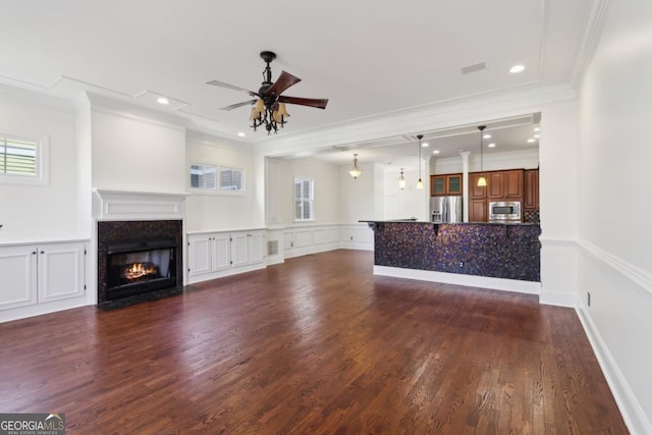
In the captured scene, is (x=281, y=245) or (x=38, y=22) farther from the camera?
(x=281, y=245)

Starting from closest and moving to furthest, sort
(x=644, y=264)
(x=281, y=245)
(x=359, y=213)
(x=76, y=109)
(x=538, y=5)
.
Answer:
1. (x=644, y=264)
2. (x=538, y=5)
3. (x=76, y=109)
4. (x=281, y=245)
5. (x=359, y=213)

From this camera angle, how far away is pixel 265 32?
2938 millimetres

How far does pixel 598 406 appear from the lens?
2109 millimetres

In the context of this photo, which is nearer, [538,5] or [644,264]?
[644,264]

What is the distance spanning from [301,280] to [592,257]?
14.2 feet

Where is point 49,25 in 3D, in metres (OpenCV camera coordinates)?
(-2.48, -1.72, 2.85)

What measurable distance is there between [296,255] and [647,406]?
8036 millimetres

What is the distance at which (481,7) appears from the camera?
8.60 feet

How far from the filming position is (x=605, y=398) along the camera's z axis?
2.20 metres

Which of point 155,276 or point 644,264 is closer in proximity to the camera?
point 644,264

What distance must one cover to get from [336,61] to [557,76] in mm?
2793

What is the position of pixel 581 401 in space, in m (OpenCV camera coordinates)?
(1.74, 1.26, 2.17)

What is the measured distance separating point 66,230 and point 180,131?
2.36 metres

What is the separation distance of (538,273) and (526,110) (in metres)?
2.43

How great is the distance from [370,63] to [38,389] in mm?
4183

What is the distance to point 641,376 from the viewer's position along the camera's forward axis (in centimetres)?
178

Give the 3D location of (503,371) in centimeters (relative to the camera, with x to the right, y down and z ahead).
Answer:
(144, 124, 257)

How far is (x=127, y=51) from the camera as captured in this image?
330cm

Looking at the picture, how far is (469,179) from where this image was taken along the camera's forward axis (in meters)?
8.48

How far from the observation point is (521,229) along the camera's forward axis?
16.4 feet

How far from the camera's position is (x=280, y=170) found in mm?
8570

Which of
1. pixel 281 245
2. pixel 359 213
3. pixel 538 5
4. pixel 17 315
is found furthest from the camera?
pixel 359 213
